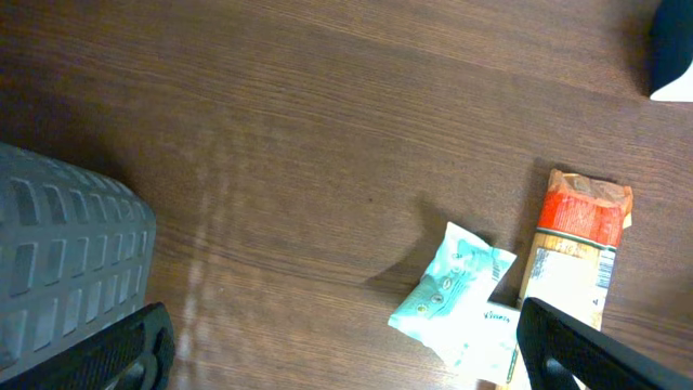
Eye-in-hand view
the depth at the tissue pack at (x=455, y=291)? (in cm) Looks like 33.9 cm.
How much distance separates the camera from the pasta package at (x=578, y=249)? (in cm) Around 35.1 cm.
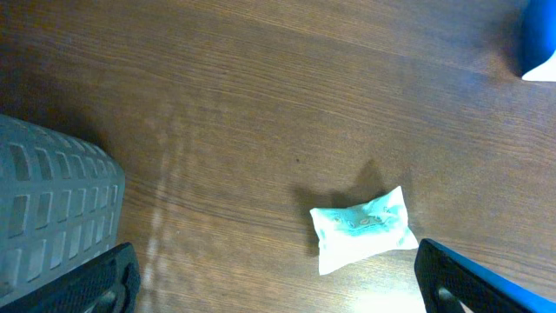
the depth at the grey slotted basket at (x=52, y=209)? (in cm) Looks like 21.5 cm.
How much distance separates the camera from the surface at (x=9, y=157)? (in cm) Around 17.6 cm.
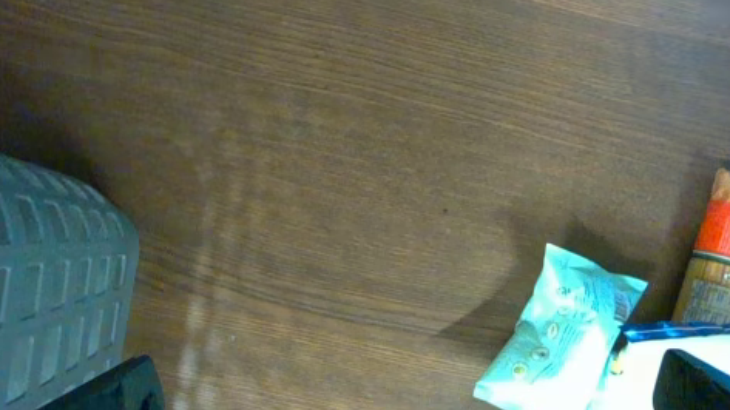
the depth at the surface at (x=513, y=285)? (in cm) Looks like 37.0 cm.
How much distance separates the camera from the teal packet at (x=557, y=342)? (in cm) Around 32.8 cm.
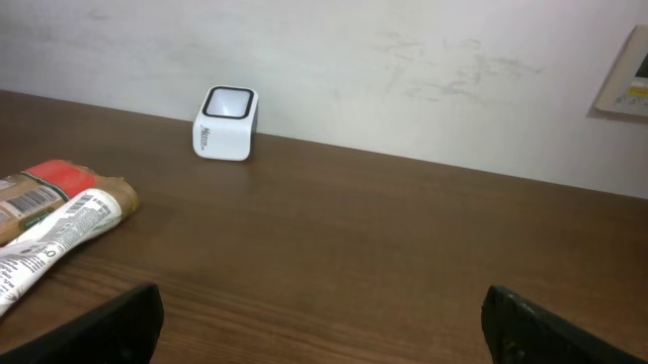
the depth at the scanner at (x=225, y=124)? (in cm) Looks like 51.0 cm.
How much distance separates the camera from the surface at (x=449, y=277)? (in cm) Around 35.7 cm.
